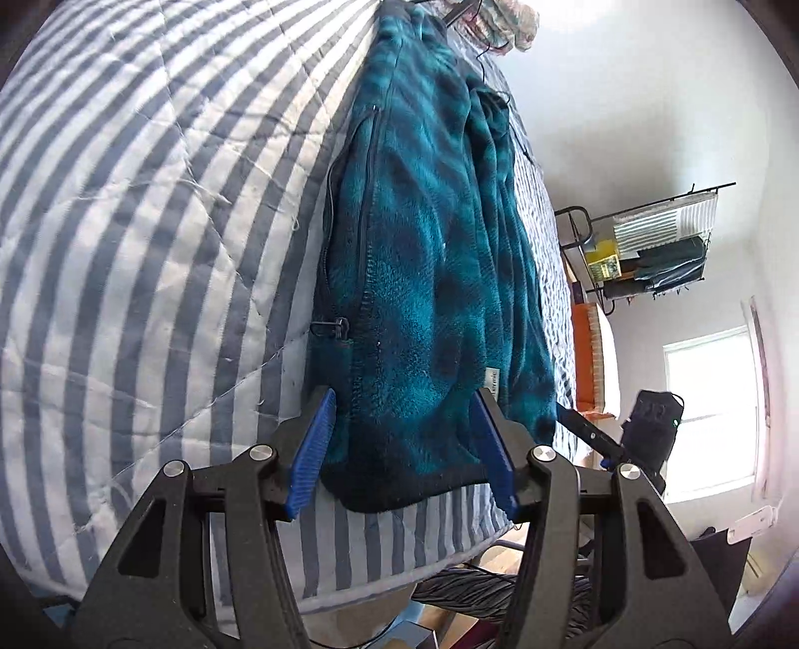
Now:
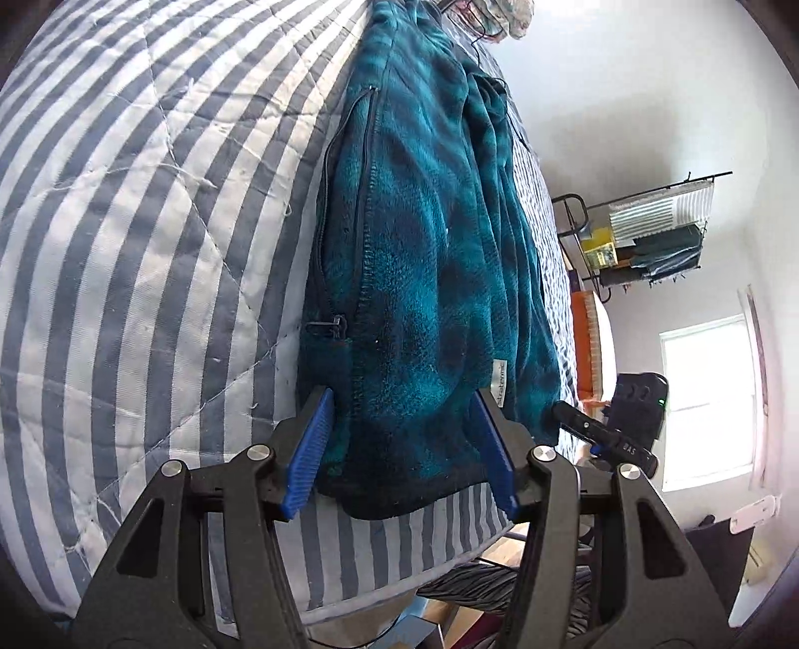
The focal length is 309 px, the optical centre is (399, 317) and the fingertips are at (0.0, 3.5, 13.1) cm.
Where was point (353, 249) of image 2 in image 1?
[357, 258]
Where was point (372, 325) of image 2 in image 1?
[373, 328]
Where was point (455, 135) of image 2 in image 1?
[457, 152]
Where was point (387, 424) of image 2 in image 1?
[387, 426]
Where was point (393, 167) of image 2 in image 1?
[394, 185]
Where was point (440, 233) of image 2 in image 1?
[437, 248]
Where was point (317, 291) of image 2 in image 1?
[322, 300]
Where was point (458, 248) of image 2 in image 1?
[456, 262]
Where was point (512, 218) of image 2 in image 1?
[510, 233]
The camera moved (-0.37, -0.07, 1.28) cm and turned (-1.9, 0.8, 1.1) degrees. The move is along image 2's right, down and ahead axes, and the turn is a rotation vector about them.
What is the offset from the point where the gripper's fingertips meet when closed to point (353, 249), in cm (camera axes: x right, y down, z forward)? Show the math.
In image 1: (357, 258)
Lens distortion: small
With the camera's turn undone = (357, 258) rotated by (1.9, -0.8, -1.1) degrees = (351, 248)
Parallax in x = 351 - 353 = -2 px, too small to triangulate
Depth by eye: about 12.3 cm
Right of the camera = (x - centre x) * depth / focal length = (353 - 399) * 12.3 / 309 = -1.8 cm
Down from the camera = (y - centre y) * depth / focal length = (249 - 317) * 12.3 / 309 = -2.7 cm
From the fingertips = (right, down, depth) - fingertips = (-1.8, -2.7, 12.3) - (0.0, 3.5, 13.1) = (-1.8, -6.2, -0.8) cm
Between the fingers? no
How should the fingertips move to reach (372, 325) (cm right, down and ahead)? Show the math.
In image 1: (373, 328)
Lens distortion: small
With the camera's turn undone = (373, 328) rotated by (1.9, -0.8, -1.1) degrees = (369, 318)
Parallax in y = 318 - 325 = -7 px, too small to triangulate
Depth by eye: about 12.1 cm
Right of the camera = (x - centre x) * depth / focal length = (372 - 399) * 12.1 / 309 = -1.1 cm
Down from the camera = (y - centre y) * depth / focal length = (325 - 317) * 12.1 / 309 = 0.3 cm
From the fingertips = (right, down, depth) - fingertips = (-1.1, 0.3, 12.1) - (0.0, 3.5, 13.1) = (-1.1, -3.2, -1.0) cm
Between the fingers? no
